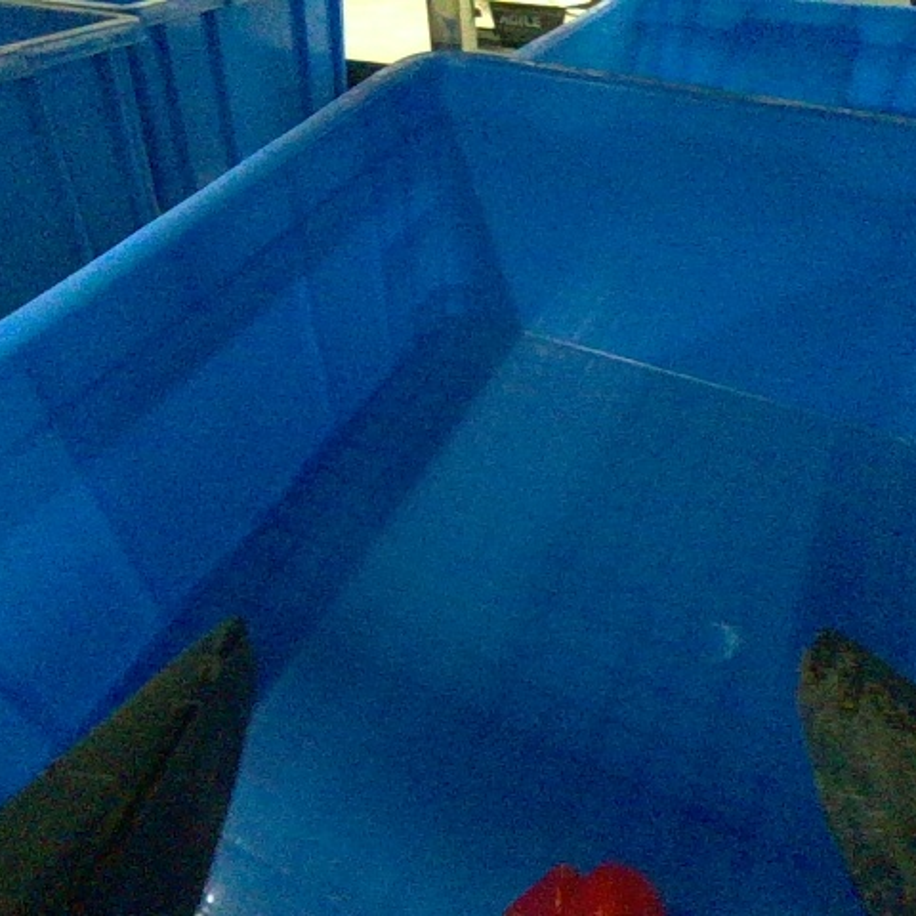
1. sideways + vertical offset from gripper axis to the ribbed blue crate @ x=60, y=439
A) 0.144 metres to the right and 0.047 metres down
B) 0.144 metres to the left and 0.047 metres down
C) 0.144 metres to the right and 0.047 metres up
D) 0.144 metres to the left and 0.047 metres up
B
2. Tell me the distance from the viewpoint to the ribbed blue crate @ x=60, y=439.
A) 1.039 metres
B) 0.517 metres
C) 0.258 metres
C
